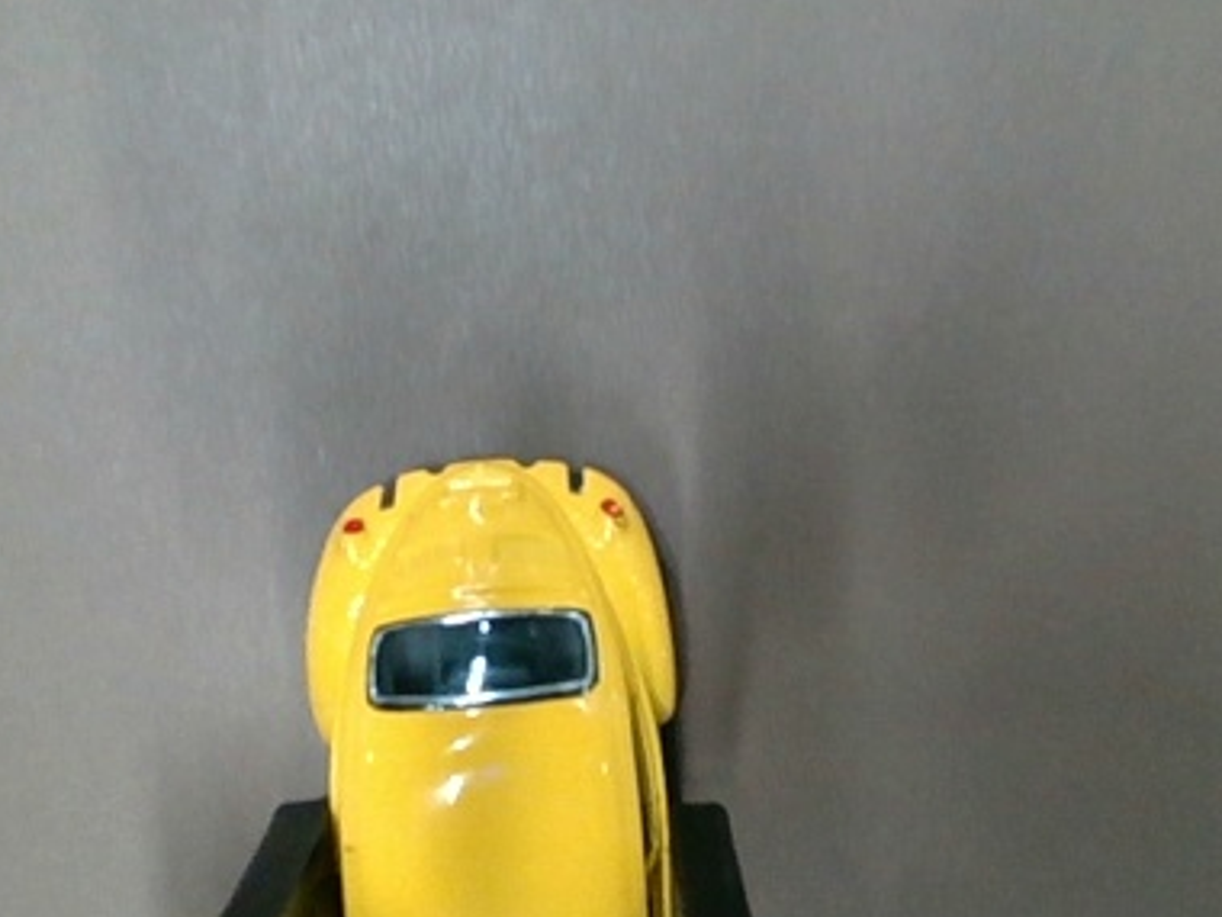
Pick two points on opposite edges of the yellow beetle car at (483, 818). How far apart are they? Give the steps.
Physical span: about 3.9 cm
Opposite edges: (335, 824), (666, 812)
Span in pixels = sqrt((666 - 335)^2 + (824 - 812)^2) = 331 px
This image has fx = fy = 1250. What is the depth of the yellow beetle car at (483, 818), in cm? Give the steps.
Distance from the camera = focal length * physical span / span in pixels = 1250 * 3.9 / 331 = 14.7 cm
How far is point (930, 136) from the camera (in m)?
0.17
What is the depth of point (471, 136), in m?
0.17
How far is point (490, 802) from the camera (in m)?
0.14
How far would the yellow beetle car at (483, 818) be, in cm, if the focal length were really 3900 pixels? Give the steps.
Distance from the camera = focal length * physical span / span in pixels = 3900 * 3.9 / 331 = 46.0 cm
